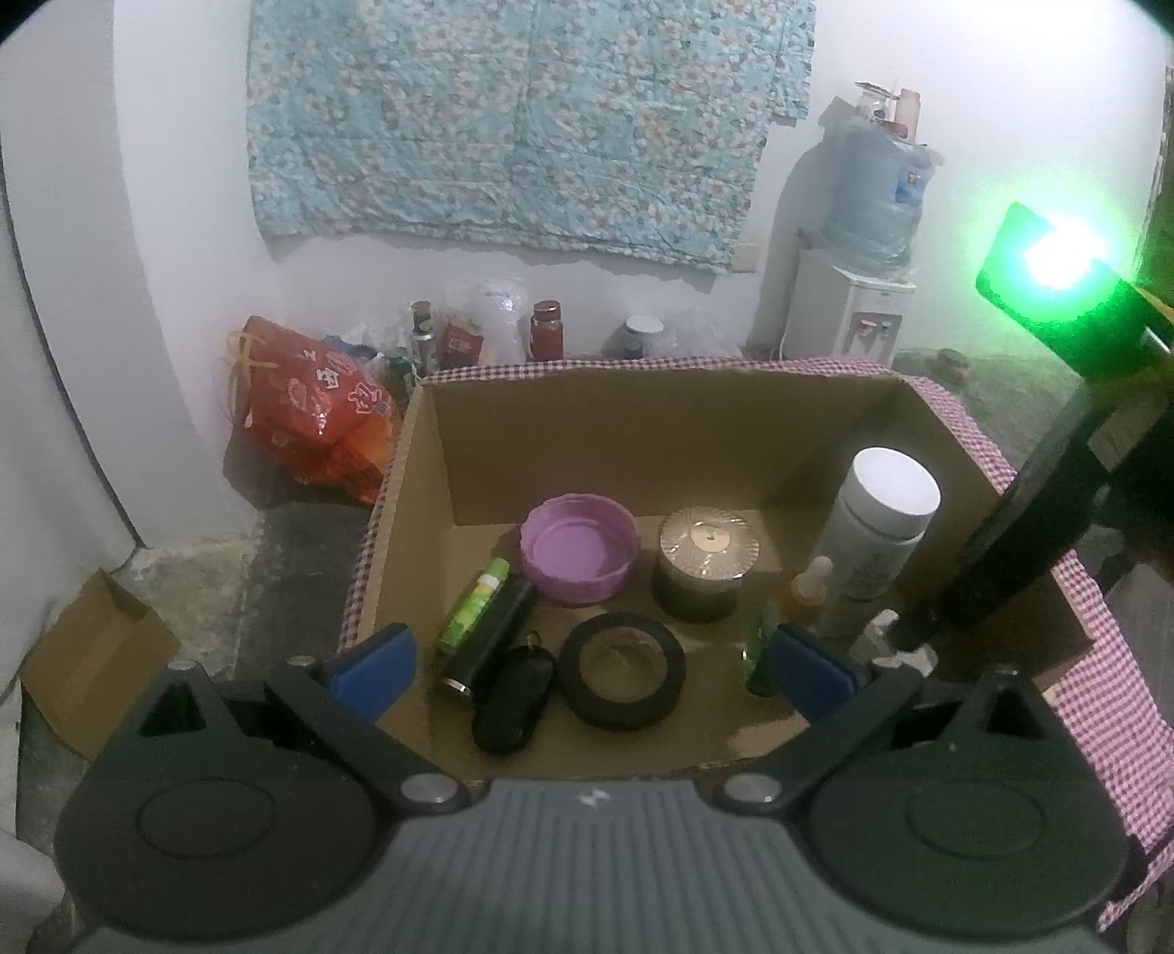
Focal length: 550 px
1. To guide a person at the camera from the small dropper bottle seen at x=807, y=588 to the green tube, do I say go left or right?
left
2. To get the green tube sliding toward the small dropper bottle seen at x=807, y=588, which side of it do I hit, right or left, camera view?
left
3. If the purple lid should be pushed away from the tall white bottle seen at x=880, y=533, do the fingers go on its left or right side in the camera image?
right
